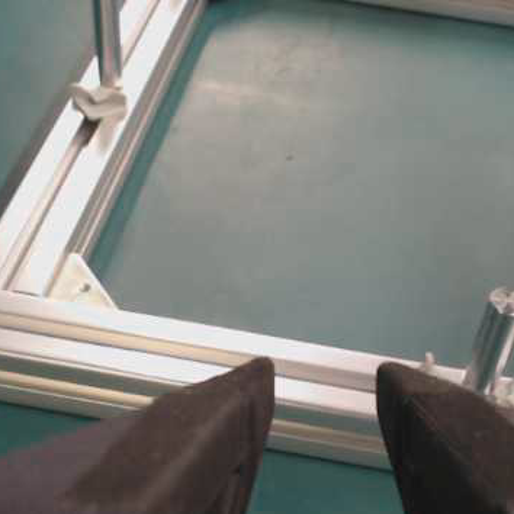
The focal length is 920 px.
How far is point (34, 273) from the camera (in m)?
0.363
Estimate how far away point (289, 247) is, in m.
0.416
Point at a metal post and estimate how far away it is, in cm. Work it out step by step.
Pixel: (494, 340)
Opposite edges: (477, 334), (513, 346)
Span in the image = √((513 − 477)² + (346 − 334)²) = 38 px
Real span ≈ 1.2 cm
Distance = focal length × real span ÷ span in the image = 920 × 1.2 ÷ 38 = 29.1 cm
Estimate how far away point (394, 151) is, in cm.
46.8
